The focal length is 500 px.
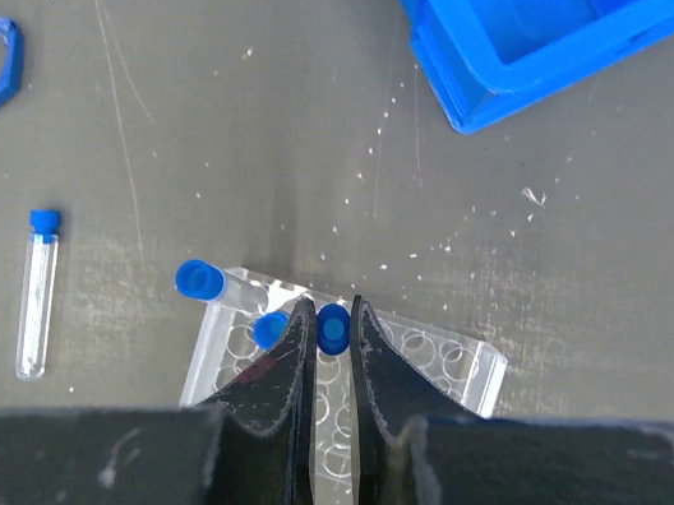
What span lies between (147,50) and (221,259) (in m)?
0.116

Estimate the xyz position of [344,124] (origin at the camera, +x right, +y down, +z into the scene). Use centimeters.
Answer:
(0.4, -6.5, 25.3)

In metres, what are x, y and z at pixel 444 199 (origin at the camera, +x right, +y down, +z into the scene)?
(0.054, -0.027, 0.249)

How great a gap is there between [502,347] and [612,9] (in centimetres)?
16.8

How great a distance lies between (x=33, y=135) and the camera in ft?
0.870

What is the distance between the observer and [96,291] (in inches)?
10.38

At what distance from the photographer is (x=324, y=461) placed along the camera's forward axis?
0.071 meters

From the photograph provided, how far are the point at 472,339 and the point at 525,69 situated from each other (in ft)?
0.445

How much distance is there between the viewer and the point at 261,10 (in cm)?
25.5

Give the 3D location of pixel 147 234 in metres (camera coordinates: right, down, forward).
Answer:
(-0.098, -0.010, 0.261)

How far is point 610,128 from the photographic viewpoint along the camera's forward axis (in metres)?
0.242

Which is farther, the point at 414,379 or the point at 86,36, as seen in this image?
the point at 86,36

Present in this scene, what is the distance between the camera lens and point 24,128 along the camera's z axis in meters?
0.266

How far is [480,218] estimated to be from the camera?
0.813ft

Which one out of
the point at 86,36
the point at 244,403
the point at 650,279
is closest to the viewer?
the point at 244,403

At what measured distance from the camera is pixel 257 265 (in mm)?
257

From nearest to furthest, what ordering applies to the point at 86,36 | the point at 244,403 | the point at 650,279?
1. the point at 244,403
2. the point at 650,279
3. the point at 86,36

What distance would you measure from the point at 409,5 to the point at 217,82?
0.338ft

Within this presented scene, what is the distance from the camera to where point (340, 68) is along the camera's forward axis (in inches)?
9.94

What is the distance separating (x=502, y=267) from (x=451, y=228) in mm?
32

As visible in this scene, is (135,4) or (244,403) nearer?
(244,403)

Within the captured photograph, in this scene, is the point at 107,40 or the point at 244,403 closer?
the point at 244,403

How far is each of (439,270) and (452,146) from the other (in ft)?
0.207
